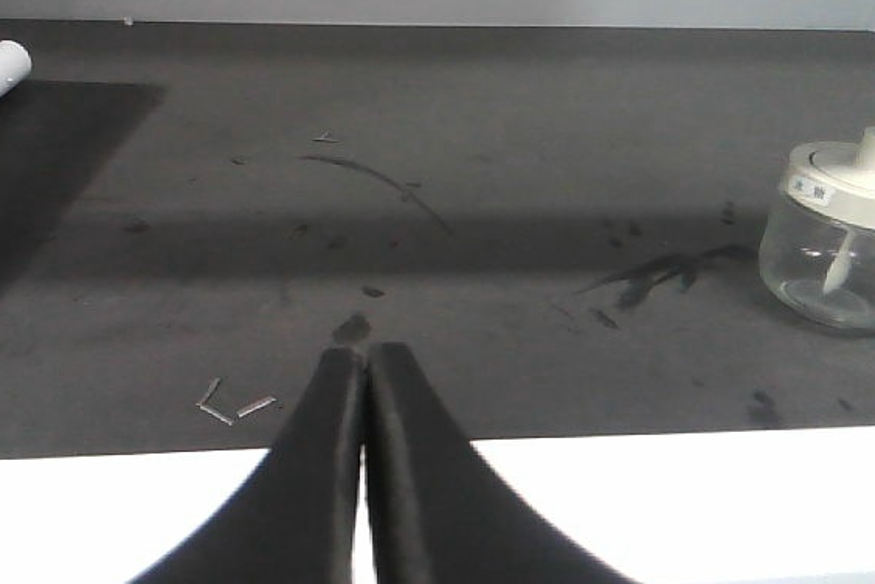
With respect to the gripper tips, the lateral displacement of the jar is 24.2 cm to the right.
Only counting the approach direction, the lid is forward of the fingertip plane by 26.5 cm.
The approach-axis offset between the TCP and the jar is 26.1 cm.
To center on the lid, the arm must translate right.
